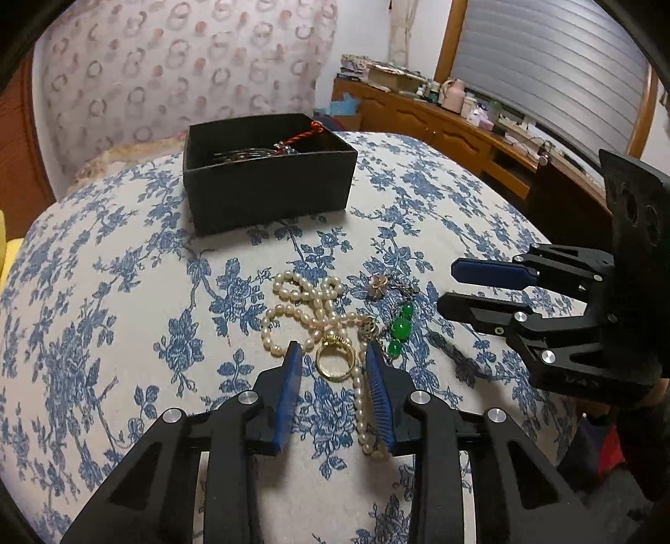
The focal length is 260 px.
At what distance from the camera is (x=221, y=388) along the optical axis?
0.364 ft

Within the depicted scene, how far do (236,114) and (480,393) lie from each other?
218.4 centimetres

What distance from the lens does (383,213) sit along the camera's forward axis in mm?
227

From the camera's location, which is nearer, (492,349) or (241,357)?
(241,357)

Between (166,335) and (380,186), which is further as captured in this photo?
(380,186)

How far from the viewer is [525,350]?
93mm

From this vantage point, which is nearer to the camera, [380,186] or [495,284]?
[495,284]

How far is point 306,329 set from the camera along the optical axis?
141 mm

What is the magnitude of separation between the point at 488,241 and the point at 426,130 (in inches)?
55.27

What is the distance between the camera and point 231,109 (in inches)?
59.99

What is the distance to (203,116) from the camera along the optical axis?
1.45m

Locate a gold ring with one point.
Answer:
(335, 362)

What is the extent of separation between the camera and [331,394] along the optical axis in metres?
0.12

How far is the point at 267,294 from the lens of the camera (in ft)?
0.50

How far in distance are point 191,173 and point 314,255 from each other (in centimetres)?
10.1

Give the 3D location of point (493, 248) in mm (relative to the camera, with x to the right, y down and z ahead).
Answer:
(162, -37, 226)

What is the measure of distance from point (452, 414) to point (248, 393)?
0.07 metres

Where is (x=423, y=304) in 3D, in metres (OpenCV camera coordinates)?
(0.059, 0.013, 0.165)
